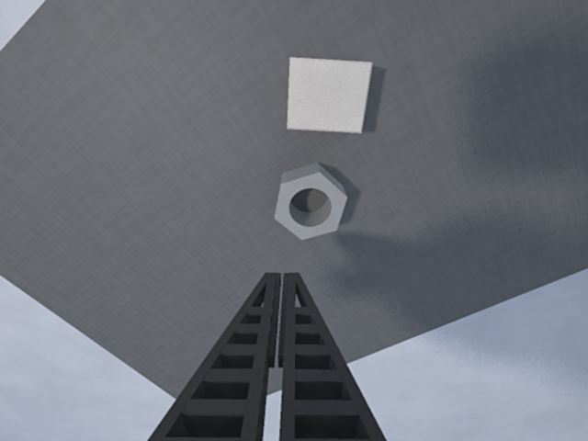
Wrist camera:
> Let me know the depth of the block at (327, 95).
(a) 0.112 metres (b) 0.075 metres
(a)
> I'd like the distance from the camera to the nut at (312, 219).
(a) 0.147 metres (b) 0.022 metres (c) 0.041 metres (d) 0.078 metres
(a)
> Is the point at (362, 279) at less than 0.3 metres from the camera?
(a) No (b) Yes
(b)
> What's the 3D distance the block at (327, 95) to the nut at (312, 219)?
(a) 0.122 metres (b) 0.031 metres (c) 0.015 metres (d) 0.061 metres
(d)
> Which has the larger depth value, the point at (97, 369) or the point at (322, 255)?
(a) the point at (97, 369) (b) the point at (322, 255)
(a)
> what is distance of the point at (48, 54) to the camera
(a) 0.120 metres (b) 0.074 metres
(a)
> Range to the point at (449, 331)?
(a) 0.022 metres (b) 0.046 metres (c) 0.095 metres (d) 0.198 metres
(d)
